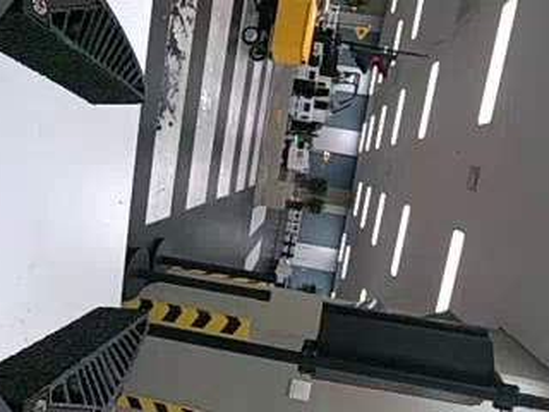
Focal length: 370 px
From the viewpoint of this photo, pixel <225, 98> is 376.8 cm away.
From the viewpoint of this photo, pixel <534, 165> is 279.9 cm away.
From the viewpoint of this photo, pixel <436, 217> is 481.7 cm away.
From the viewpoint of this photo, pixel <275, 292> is 294.0 cm away.
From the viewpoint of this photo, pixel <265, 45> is 408.6 cm away.
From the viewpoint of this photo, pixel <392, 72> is 984.4 cm away.
